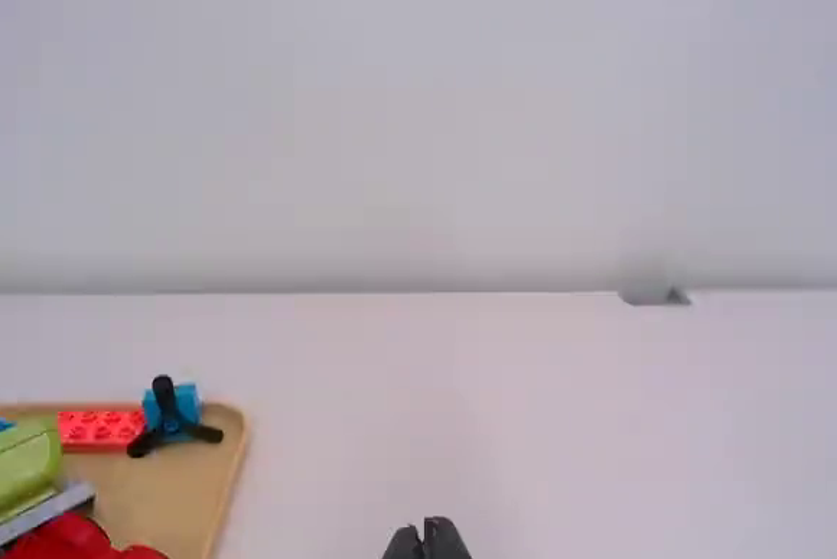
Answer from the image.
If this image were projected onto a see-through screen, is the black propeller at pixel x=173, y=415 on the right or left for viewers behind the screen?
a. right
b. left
a
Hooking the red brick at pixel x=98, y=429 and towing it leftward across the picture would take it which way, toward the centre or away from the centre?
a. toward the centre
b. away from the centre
b
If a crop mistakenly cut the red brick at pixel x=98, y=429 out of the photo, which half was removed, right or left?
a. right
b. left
b
